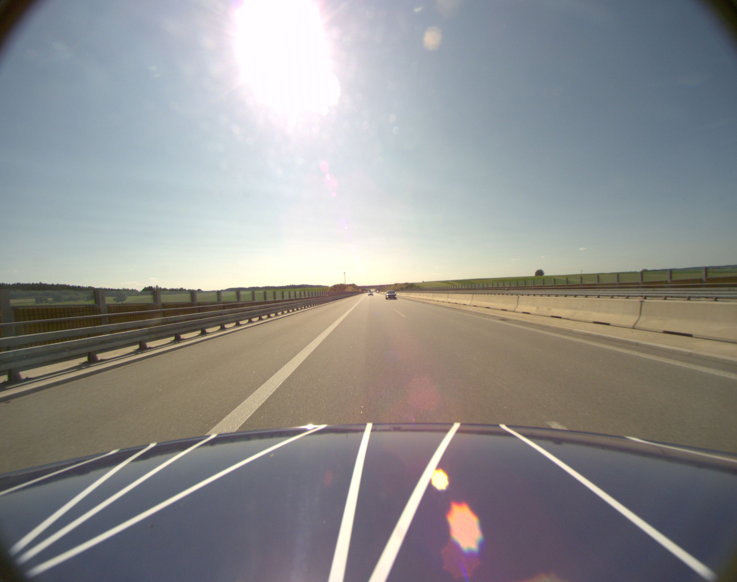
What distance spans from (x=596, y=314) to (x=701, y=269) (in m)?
17.1

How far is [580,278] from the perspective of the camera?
89.9ft

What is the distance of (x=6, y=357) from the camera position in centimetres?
554

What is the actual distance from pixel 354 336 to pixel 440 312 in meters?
9.80

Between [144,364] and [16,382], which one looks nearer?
[16,382]

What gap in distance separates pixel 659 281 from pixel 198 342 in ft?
99.8

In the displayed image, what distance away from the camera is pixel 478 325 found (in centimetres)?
1122

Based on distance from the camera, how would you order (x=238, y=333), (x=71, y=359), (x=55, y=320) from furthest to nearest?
(x=238, y=333) → (x=55, y=320) → (x=71, y=359)

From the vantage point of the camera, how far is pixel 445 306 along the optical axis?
21.9 m

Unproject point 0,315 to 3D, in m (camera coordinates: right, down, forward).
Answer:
(-7.82, 0.45, 5.48)

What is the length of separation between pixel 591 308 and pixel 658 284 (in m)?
18.3

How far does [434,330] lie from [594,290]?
23517mm

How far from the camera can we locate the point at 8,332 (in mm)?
5442

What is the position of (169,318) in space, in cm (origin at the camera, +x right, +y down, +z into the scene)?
(-767, 94, 989)

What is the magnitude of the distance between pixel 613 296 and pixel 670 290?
454 centimetres

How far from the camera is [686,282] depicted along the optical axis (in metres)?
18.2

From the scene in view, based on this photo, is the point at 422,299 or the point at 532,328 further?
the point at 422,299

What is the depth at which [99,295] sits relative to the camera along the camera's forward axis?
7481 millimetres

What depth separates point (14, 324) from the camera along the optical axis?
5674 mm

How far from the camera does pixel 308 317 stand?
692 inches

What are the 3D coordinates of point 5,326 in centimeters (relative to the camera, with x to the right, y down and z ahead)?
(-781, 71, 554)

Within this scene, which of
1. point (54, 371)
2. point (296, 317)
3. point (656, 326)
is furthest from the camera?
point (296, 317)

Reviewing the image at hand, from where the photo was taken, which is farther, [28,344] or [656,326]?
[656,326]
